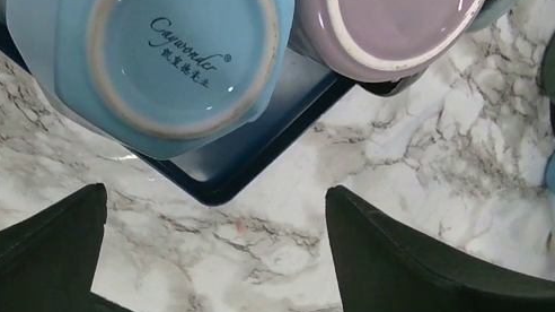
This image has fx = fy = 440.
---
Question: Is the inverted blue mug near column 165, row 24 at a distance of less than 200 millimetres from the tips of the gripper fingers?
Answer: Yes.

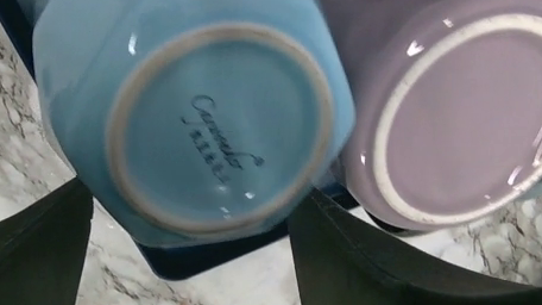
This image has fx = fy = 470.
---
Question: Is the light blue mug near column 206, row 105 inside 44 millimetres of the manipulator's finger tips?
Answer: No.

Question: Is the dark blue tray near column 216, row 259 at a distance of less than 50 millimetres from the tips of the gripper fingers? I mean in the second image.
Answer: No.

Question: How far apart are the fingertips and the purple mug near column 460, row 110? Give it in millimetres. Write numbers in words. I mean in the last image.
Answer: Eighty-six millimetres.

